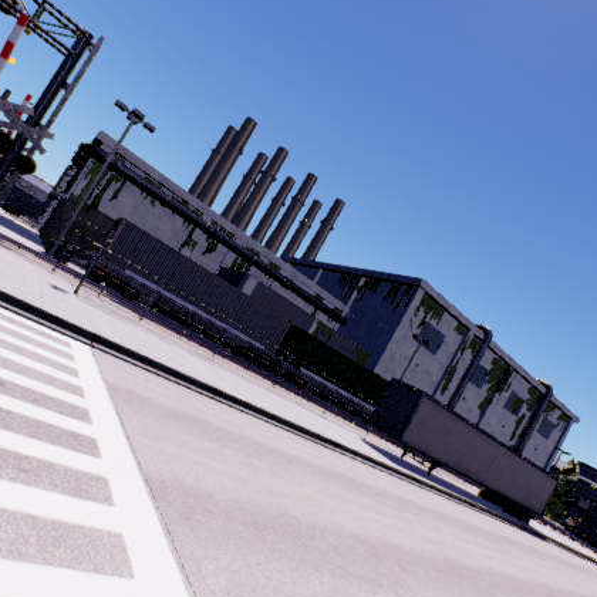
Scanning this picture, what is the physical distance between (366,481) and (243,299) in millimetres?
18445

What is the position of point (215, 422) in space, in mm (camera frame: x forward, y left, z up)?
(10163, 1865, -2862)

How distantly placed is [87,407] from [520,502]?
97.3 ft

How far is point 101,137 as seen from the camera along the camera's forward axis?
4020 centimetres

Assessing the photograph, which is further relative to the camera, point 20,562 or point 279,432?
point 279,432

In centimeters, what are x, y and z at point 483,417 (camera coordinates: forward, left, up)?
(5577, -2375, -1532)

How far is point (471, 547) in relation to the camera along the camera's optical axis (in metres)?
11.8

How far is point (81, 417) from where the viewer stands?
6256mm

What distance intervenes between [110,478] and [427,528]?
9289 millimetres

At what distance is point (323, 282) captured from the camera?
2480 inches

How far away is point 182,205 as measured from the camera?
4366 cm

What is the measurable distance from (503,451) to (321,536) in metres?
23.6

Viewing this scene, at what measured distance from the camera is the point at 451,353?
51651 millimetres

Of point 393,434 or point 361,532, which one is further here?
point 393,434

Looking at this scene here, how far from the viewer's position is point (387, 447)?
99.7 ft

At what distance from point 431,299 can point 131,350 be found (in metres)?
41.3

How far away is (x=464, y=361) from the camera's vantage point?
53.0m

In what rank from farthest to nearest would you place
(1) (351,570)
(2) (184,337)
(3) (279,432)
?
(2) (184,337) → (3) (279,432) → (1) (351,570)

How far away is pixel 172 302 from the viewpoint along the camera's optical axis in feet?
90.5

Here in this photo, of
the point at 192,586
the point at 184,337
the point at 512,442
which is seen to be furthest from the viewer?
the point at 512,442

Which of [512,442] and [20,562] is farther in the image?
[512,442]

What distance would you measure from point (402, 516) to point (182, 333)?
16.0 meters

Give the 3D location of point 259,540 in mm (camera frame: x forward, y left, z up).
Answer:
(5247, 466, -2941)
